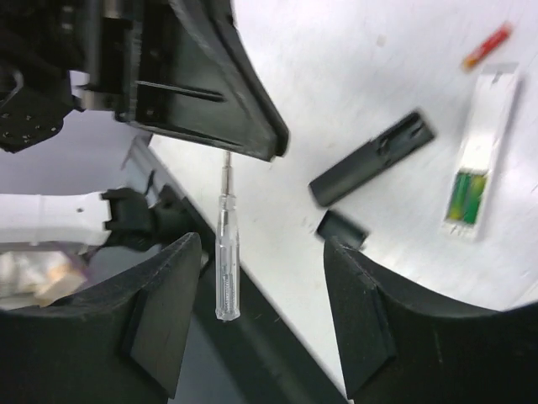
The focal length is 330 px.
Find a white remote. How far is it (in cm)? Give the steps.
Location: (489, 114)
Edge pixels: (456, 234), (502, 64)
Apparent size = √((502 − 456)² + (234 − 64)²) = 176 px
Physical size ≈ 16.0 cm
Distance = focal length × physical size / apparent size = 330 × 16.0 / 176 = 30.0 cm
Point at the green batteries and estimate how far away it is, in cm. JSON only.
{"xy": [464, 195], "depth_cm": 28.7}
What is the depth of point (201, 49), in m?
0.156
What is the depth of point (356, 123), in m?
0.390
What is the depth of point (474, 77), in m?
0.312
